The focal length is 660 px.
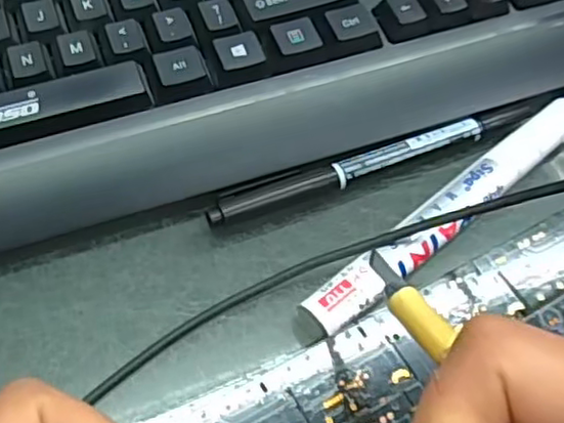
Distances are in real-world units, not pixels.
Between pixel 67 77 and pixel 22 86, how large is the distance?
17 millimetres

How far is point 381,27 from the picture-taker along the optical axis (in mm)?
272

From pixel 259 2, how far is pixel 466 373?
169 millimetres

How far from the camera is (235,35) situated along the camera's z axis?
25.2cm

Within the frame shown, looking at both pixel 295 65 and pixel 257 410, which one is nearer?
pixel 257 410

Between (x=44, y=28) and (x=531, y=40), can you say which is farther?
(x=531, y=40)

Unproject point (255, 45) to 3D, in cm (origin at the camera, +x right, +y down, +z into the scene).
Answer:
(-1.1, -6.5, 25.3)

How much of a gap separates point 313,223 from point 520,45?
12.0 centimetres

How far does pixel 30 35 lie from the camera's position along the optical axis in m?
0.24

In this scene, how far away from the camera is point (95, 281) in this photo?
0.763ft

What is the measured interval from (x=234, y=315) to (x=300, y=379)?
0.03 metres

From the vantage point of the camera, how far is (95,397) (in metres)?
0.21

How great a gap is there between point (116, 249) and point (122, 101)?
5.5 cm

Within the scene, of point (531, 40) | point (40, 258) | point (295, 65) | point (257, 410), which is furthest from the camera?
point (531, 40)

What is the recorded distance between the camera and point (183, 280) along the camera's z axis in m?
0.24

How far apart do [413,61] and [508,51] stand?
4.5 cm

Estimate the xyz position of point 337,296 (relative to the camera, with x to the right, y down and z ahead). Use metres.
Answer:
(0.017, 0.027, 0.226)

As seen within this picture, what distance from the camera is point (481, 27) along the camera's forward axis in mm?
285

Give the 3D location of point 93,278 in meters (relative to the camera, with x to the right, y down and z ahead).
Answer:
(-0.068, 0.024, 0.233)

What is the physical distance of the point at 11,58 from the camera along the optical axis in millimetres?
233

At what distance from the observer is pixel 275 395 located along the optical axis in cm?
21.1

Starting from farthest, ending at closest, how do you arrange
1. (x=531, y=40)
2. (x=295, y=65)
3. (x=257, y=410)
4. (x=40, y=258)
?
(x=531, y=40)
(x=295, y=65)
(x=40, y=258)
(x=257, y=410)

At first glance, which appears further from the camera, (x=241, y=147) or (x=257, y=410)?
(x=241, y=147)
